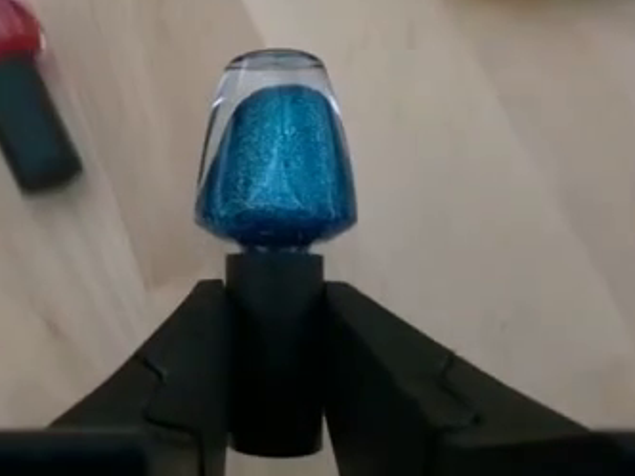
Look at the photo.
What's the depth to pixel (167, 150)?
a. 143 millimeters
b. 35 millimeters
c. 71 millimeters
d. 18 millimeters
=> a
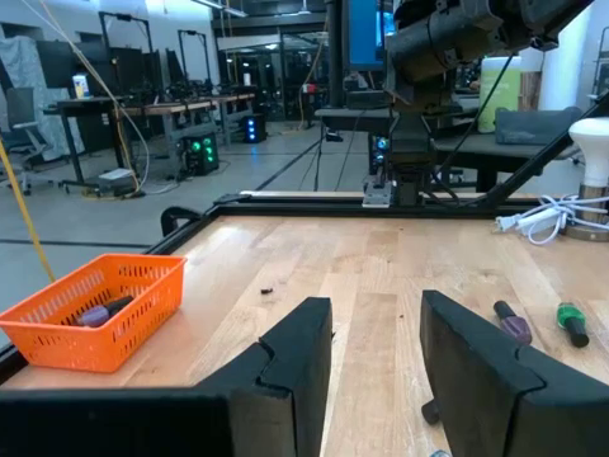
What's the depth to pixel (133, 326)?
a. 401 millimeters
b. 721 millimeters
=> a
